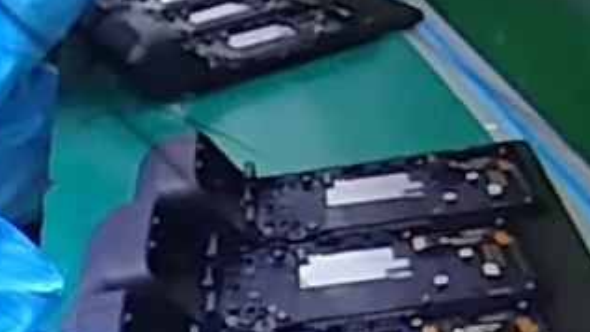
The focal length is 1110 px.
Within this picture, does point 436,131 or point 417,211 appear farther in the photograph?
point 436,131

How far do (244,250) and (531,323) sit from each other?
6.59 inches

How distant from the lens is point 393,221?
0.611 metres

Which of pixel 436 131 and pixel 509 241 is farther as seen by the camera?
pixel 436 131

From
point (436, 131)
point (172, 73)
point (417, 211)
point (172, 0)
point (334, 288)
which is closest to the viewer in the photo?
point (334, 288)

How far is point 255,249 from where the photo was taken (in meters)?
0.600

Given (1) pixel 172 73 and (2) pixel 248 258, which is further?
(1) pixel 172 73

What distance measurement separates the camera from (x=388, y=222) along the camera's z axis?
0.609 metres

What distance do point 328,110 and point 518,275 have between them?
319mm

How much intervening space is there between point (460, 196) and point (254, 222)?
0.388ft

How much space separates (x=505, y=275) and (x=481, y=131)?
0.223 metres

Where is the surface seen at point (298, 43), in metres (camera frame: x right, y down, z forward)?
(0.003, -0.102, 0.921)

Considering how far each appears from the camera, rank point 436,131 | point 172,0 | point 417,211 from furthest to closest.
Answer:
1. point 172,0
2. point 436,131
3. point 417,211

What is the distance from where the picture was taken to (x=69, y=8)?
32.55 inches

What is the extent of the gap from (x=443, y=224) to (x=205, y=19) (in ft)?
1.543

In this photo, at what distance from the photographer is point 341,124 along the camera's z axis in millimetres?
828

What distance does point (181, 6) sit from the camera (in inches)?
41.09

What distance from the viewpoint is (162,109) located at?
880 millimetres

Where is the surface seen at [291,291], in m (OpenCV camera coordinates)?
(-0.002, 0.064, 0.561)

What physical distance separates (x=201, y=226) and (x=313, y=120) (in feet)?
0.827

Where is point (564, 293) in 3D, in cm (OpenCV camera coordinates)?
(12.9, 6.1, 52.4)

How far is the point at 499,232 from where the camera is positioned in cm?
58.1

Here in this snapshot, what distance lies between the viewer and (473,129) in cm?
76.5
